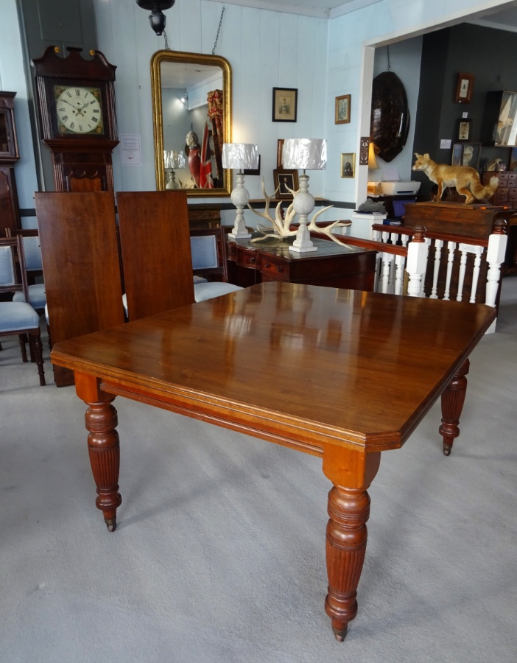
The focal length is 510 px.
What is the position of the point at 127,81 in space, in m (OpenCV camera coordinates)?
(-1.20, -2.28, 4.68)

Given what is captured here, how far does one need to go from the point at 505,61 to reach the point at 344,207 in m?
3.31

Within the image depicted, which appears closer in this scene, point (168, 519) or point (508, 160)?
point (168, 519)

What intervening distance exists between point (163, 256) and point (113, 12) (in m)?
2.97

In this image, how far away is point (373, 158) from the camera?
6.07 meters

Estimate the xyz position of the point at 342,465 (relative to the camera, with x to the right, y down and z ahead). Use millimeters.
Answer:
(197, 314, 1206)

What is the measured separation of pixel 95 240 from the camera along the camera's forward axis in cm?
283

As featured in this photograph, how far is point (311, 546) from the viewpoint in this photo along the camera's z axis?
1781 millimetres

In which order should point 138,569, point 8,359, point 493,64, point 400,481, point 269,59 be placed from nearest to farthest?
point 138,569, point 400,481, point 8,359, point 269,59, point 493,64

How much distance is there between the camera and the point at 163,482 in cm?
218

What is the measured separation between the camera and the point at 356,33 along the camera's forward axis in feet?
17.0

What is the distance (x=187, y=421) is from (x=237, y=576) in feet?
3.78

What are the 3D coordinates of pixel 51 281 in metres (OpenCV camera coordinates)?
(-1.12, -0.27, 2.78)

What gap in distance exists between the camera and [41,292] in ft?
11.6

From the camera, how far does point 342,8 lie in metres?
5.24

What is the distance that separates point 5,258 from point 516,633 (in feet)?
10.8

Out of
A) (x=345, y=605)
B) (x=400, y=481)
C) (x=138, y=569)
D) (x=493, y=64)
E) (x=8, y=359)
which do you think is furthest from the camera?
(x=493, y=64)

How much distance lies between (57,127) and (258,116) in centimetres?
213

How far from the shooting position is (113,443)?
1.74 meters

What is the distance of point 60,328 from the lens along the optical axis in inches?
113

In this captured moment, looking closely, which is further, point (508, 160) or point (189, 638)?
point (508, 160)

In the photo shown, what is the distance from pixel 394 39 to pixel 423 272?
8.56 feet

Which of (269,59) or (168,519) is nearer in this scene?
(168,519)
